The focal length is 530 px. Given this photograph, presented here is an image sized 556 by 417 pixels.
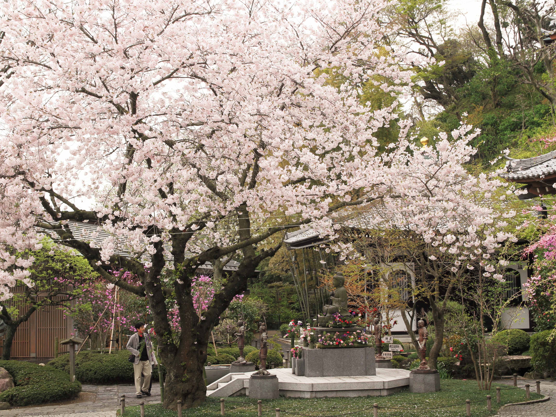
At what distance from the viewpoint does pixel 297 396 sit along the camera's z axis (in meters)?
10.4

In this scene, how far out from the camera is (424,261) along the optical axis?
44.8ft

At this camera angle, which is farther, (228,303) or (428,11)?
(428,11)

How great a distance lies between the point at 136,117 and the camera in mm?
8109

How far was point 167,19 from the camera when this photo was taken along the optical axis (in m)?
8.52

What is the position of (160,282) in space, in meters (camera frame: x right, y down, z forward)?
(-2.13, 1.34, 9.53)

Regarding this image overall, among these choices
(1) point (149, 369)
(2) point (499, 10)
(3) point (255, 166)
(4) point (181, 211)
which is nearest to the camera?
(4) point (181, 211)

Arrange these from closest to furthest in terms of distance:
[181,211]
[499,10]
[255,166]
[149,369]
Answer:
[181,211] < [255,166] < [149,369] < [499,10]

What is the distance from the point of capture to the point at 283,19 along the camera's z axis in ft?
32.4

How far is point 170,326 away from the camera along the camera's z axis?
9957mm

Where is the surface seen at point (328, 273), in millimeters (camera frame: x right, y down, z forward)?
(1710, 2221, 18106)

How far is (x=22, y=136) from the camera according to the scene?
25.2ft

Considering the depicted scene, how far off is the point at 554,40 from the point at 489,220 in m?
4.71

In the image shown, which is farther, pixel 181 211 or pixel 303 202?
pixel 303 202

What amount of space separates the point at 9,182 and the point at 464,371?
37.9 feet

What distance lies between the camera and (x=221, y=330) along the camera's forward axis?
684 inches

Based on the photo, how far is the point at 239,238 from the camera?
1033 cm

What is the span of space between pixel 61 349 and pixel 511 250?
522 inches

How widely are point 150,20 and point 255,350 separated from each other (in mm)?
8979

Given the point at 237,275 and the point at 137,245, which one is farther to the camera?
the point at 237,275

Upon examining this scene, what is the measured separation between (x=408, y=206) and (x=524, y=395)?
14.2 feet

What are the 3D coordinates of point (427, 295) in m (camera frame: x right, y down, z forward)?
(3.62, 2.11, 12.87)

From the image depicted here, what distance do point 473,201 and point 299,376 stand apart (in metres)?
5.10
